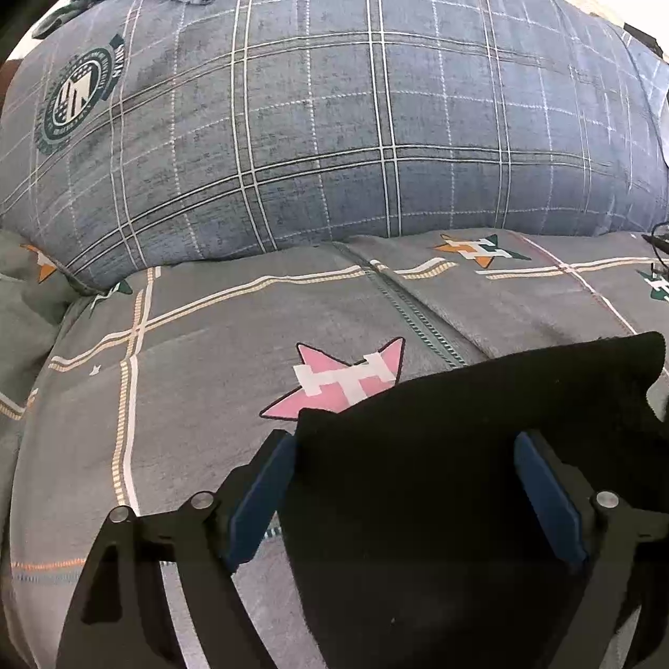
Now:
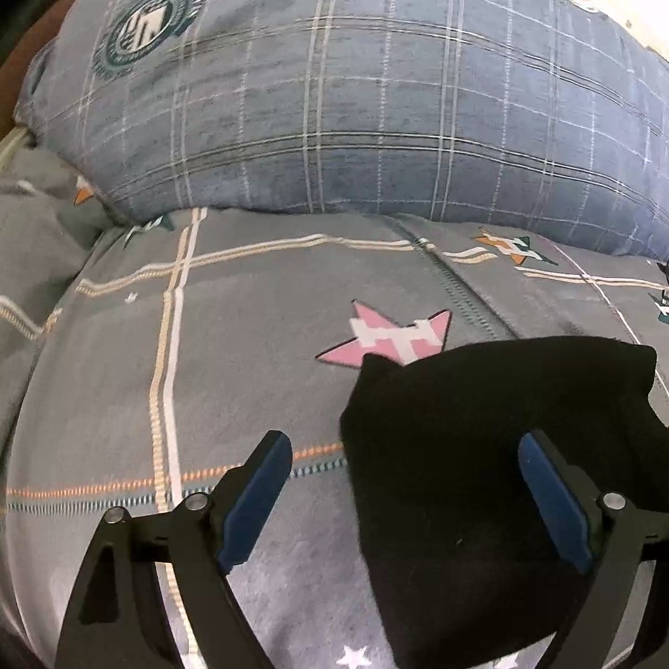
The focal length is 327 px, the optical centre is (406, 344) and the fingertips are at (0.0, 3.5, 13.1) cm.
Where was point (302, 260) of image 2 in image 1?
[249, 307]
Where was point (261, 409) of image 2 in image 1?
[213, 471]
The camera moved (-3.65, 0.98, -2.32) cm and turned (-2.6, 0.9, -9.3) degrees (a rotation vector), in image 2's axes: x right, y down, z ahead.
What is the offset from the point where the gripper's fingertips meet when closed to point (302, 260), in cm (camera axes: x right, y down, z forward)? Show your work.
In image 1: (249, 307)
Lens distortion: too large to triangulate
Depth: about 26.3 cm
Right of the camera: about -8.9 cm
Down from the camera: about -7.2 cm
From the fingertips = (right, down, depth) - fingertips = (-8.9, -7.2, 26.3) - (0.0, 3.5, 13.1) = (-8.9, -10.7, 13.2) cm
Would closing now pinch that exact spot? no
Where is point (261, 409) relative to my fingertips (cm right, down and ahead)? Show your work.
In image 1: (213, 471)
Lens distortion: too large to triangulate
Depth: about 16.9 cm
Right of the camera: about -8.1 cm
Down from the camera: about 3.7 cm
From the fingertips = (right, down, depth) - fingertips = (-8.1, 3.7, 16.9) - (0.0, 3.5, 13.1) = (-8.1, 0.2, 3.8) cm
Would closing now pinch that exact spot? no
